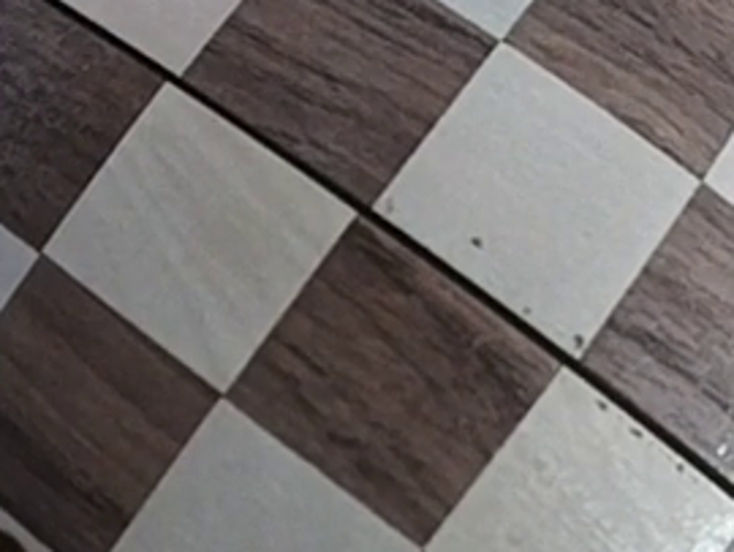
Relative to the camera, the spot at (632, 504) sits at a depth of 4.2in.
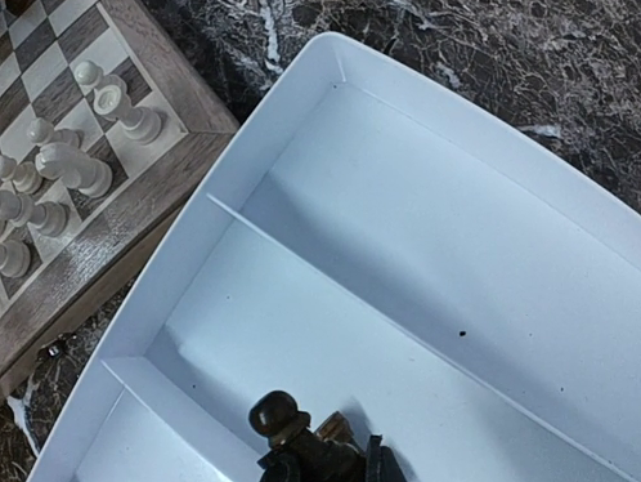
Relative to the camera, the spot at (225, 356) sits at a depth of 7.1in.
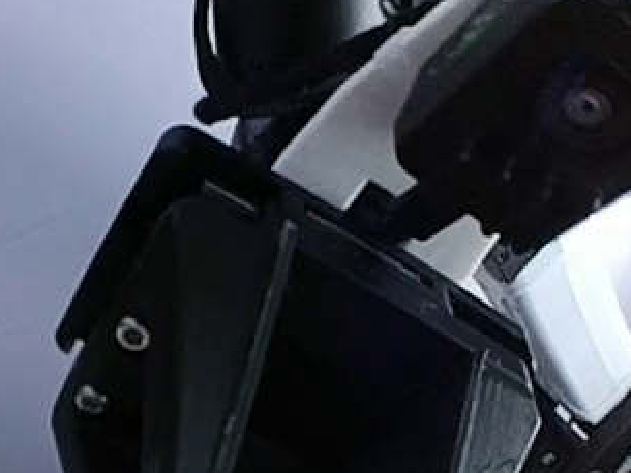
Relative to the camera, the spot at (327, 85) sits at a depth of 7.5in.
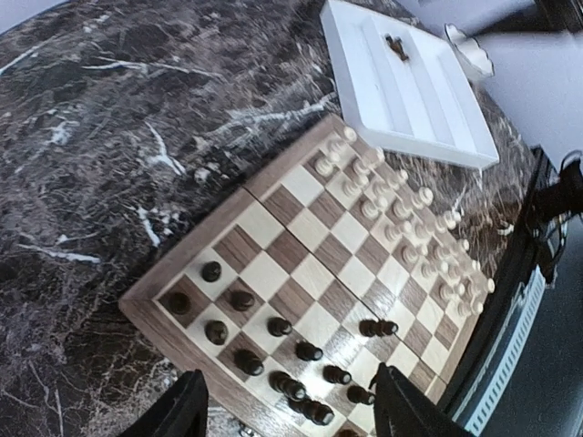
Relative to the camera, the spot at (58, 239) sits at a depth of 8.9in.
